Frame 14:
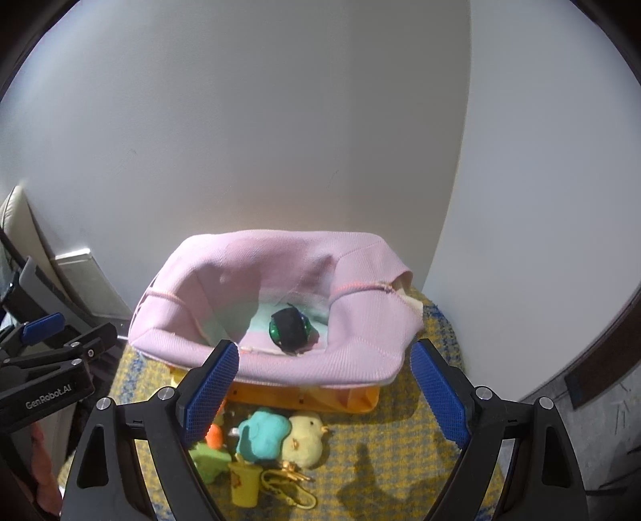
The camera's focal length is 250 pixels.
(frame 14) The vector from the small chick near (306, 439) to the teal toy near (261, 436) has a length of 2.0 inches.
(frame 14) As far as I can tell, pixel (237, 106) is 11.1 inches from the camera.
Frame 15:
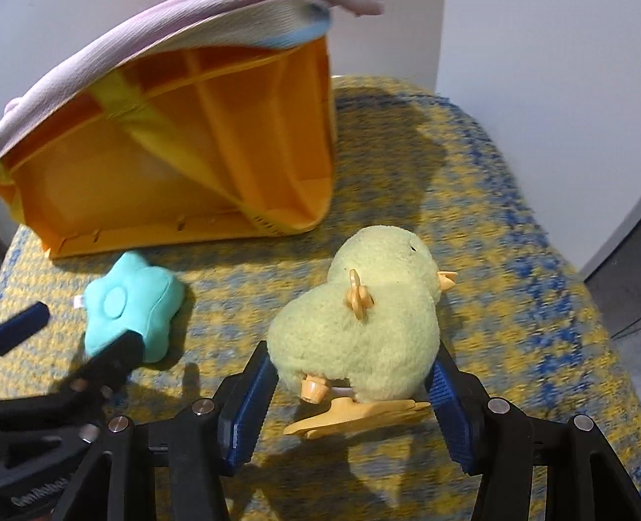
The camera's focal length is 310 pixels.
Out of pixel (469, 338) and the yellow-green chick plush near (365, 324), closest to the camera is the yellow-green chick plush near (365, 324).
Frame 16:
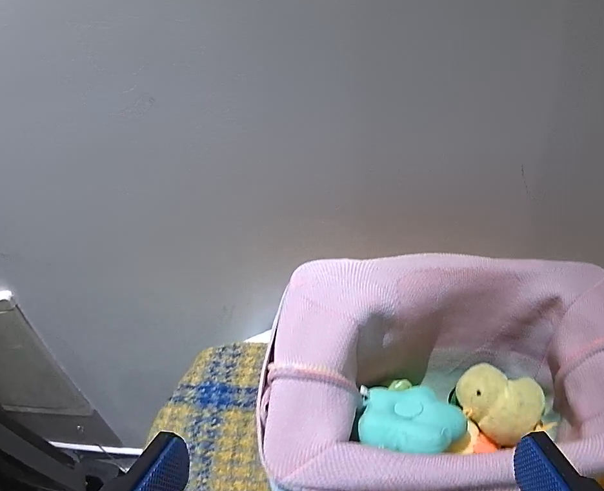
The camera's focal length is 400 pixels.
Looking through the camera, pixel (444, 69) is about 12.9 inches away.
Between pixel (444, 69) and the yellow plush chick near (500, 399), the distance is 11.4 inches.
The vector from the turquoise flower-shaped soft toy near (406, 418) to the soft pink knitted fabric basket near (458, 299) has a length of 4.0 inches.
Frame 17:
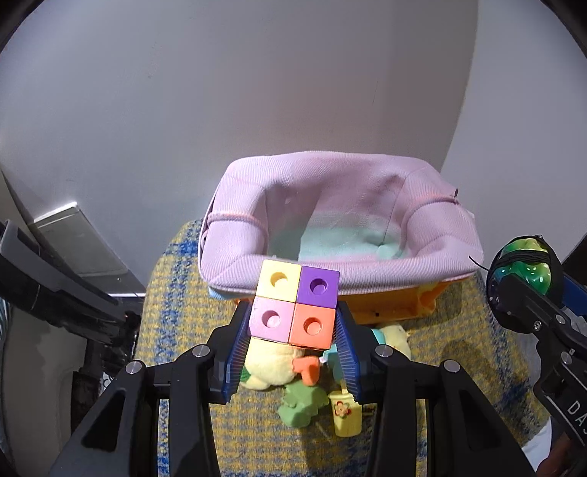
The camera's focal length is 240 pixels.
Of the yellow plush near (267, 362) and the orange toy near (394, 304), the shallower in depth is the yellow plush.
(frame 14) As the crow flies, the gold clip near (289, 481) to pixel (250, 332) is 9.4 inches.
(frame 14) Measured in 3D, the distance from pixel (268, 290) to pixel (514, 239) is 13.1 inches.
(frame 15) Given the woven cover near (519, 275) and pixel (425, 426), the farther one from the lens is the woven cover near (519, 275).
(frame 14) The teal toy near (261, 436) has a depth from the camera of 9.1 inches.
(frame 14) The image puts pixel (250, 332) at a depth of 15.1 inches.
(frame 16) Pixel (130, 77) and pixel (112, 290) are 12.3 inches apart.
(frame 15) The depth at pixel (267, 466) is 4.8 inches.
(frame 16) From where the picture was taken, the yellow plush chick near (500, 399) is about 9.9 inches away.
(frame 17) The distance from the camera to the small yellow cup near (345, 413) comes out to 8.0 inches.
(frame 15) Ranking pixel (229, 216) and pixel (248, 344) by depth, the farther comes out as pixel (229, 216).
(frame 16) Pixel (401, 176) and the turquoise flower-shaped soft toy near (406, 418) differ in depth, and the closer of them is the turquoise flower-shaped soft toy near (406, 418).
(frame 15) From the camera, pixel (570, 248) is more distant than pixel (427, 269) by 2.0 inches.
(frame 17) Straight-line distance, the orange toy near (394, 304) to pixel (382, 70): 15.9 inches.
